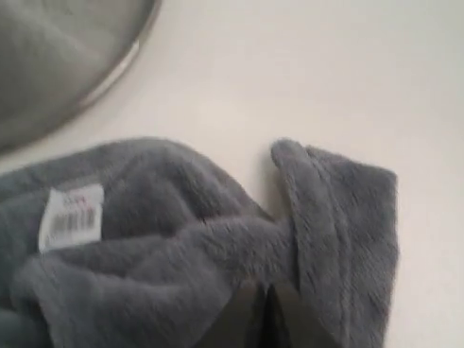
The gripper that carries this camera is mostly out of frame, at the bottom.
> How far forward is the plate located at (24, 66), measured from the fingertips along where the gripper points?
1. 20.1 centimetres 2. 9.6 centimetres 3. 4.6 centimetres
1. 20.1 centimetres
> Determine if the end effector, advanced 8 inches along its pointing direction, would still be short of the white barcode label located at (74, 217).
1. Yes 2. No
2. No
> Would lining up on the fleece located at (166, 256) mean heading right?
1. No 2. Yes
1. No
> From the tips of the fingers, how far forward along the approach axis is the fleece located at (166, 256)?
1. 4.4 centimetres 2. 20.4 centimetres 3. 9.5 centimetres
3. 9.5 centimetres
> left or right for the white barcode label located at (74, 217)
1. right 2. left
2. left
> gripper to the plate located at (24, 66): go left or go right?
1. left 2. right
1. left
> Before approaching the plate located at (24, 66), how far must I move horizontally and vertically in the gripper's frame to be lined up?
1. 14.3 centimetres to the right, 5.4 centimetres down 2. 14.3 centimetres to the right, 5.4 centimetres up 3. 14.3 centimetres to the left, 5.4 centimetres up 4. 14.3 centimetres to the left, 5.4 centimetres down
3. 14.3 centimetres to the left, 5.4 centimetres up
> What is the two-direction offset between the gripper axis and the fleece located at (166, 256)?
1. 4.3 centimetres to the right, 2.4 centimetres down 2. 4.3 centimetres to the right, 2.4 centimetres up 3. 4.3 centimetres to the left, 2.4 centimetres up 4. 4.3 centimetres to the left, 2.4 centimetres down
4. 4.3 centimetres to the left, 2.4 centimetres down
